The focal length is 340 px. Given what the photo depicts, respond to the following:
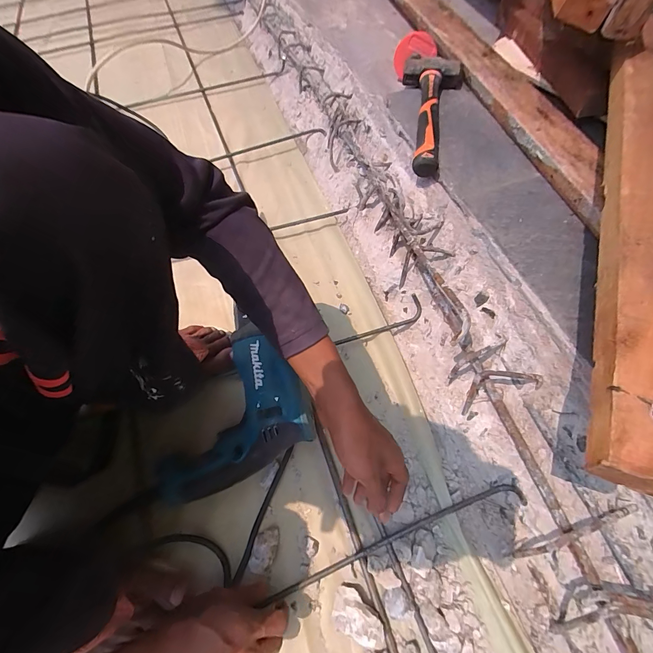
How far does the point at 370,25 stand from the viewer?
2.518 feet

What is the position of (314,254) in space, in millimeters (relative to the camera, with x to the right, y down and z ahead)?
(-23, -135, 634)

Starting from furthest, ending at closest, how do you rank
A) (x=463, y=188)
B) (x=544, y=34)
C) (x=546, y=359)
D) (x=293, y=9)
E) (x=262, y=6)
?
(x=262, y=6), (x=293, y=9), (x=544, y=34), (x=463, y=188), (x=546, y=359)

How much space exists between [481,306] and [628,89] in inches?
11.46

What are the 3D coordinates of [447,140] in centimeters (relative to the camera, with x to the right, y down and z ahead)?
(20.2, -31.1, 56.1)

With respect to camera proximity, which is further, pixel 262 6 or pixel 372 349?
pixel 262 6

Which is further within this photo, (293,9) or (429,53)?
(293,9)

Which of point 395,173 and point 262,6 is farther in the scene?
point 262,6

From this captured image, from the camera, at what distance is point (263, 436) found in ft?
1.32

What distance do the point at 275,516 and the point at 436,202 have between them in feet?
1.64

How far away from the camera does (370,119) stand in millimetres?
647

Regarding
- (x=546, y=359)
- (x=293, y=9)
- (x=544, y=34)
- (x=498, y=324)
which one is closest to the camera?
(x=546, y=359)

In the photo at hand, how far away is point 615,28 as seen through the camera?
16.13 inches

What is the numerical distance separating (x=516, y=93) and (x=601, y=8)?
0.13 m

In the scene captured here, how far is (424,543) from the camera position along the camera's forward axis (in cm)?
39.3

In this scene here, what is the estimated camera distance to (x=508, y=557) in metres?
0.41

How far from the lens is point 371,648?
36.6 centimetres

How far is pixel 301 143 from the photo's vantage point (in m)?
0.80

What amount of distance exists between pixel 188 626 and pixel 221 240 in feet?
1.13

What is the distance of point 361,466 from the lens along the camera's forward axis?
30.7 cm

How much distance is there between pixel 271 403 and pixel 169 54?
1039 millimetres

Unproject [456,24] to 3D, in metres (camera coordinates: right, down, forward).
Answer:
(0.256, -0.596, 0.656)

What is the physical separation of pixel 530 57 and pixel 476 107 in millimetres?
147
